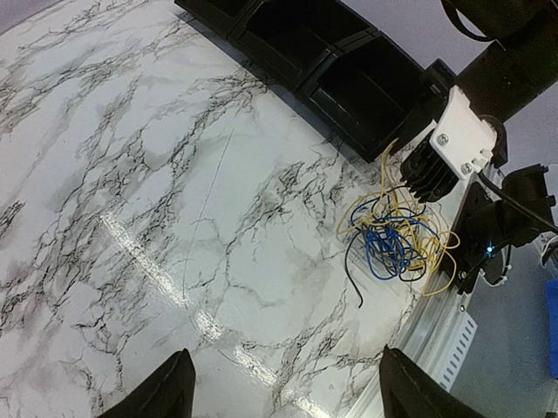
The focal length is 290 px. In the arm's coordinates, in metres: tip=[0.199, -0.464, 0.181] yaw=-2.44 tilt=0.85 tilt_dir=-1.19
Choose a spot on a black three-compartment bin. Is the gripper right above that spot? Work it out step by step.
Black three-compartment bin: at (340, 45)
Spot straight below the gripper: (223, 339)
Offset right in the image ≈ 0.100 m
Offset up in the image ≈ 0.316 m
Image right, in the arm's axes = (cos(yaw), sin(yaw)) = (cos(-2.44), sin(-2.44)) = (-0.764, -0.645)
Image up, in the arm's axes = (-sin(yaw), cos(yaw)) = (0.645, -0.764)
Move = offset right × image right + offset up × image up = 0.100 × (-0.764, -0.645) + 0.316 × (0.645, -0.764) = (0.127, -0.306) m
Target = tip + move = (0.199, -0.464) + (0.127, -0.306) = (0.326, -0.770) m
Distance to move = √(0.127² + (-0.306)²) = 0.331 m
Lined up (within 0.02 m)? 0.331 ≥ 0.02, so no
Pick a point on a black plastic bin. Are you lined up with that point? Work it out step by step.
Black plastic bin: at (364, 89)
Spot straight below the gripper: (223, 339)
Offset right in the image ≈ 0.187 m
Offset up in the image ≈ 0.342 m
Image right, in the arm's axes = (cos(yaw), sin(yaw)) = (cos(-2.44), sin(-2.44)) = (-0.764, -0.645)
Image up, in the arm's axes = (-sin(yaw), cos(yaw)) = (0.645, -0.764)
Move = offset right × image right + offset up × image up = 0.187 × (-0.764, -0.645) + 0.342 × (0.645, -0.764) = (0.078, -0.382) m
Target = tip + move = (0.199, -0.464) + (0.078, -0.382) = (0.277, -0.846) m
Distance to move = √(0.078² + (-0.382)²) = 0.390 m
Lined up (within 0.02 m)? 0.390 ≥ 0.02, so no
